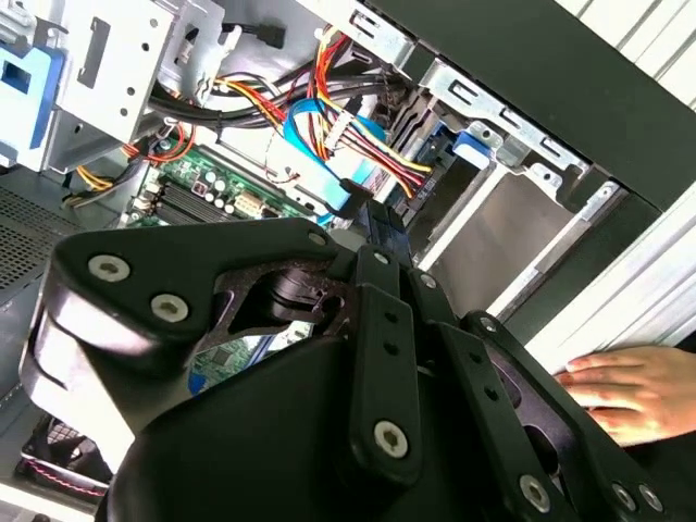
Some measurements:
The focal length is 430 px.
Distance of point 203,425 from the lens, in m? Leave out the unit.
0.061
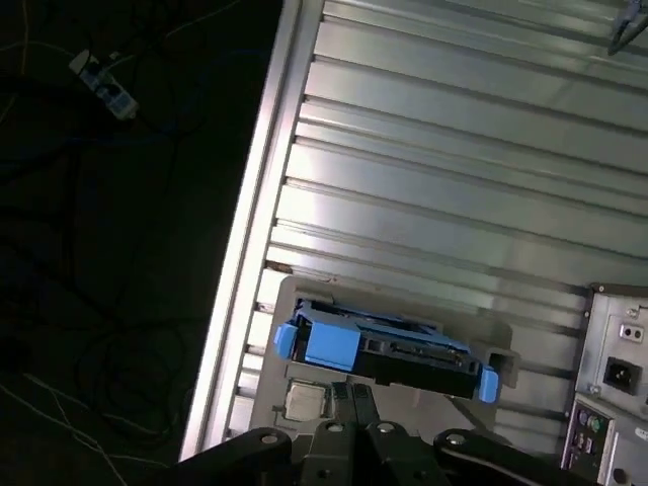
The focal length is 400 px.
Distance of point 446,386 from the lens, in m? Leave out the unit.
0.214
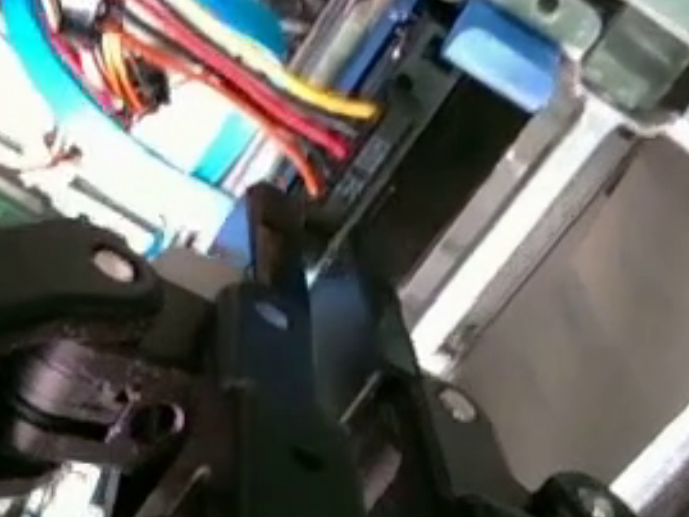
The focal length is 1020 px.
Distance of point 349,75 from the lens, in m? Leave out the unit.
0.164
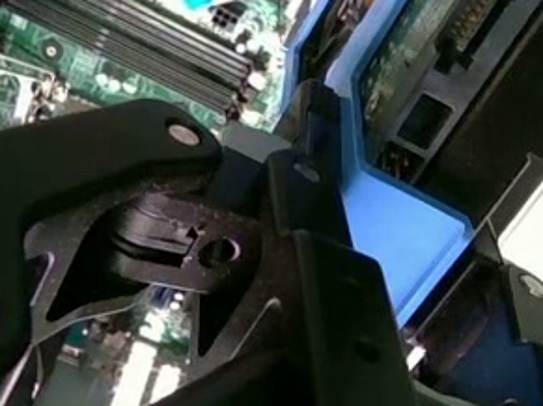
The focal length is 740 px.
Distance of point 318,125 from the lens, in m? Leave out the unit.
0.145
